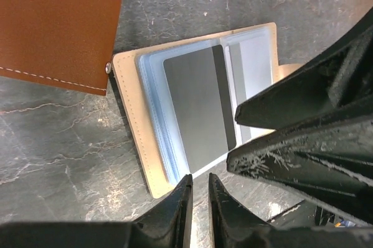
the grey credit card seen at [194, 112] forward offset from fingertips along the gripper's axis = 0.057 m
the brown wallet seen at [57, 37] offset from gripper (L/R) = left 0.067 m
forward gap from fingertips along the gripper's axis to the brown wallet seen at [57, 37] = 0.033 m
